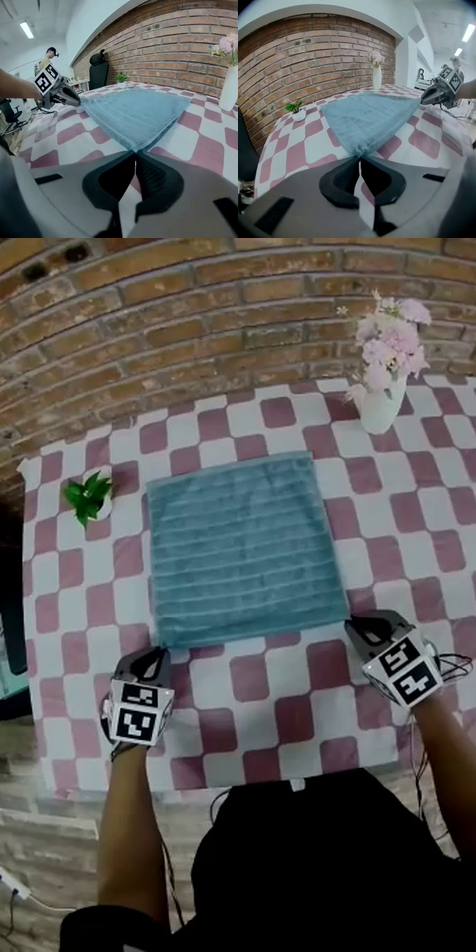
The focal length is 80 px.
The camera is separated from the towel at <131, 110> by 10 inches.
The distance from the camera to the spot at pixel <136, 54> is 23 inches.
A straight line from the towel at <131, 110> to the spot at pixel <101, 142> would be 5 inches long.
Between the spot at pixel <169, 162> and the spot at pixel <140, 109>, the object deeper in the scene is the spot at pixel <140, 109>.
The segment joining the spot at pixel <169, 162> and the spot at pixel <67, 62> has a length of 188 inches.
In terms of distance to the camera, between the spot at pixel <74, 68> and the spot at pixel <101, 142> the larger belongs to the spot at pixel <74, 68>.
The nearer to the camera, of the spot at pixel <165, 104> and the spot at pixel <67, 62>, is the spot at pixel <165, 104>.
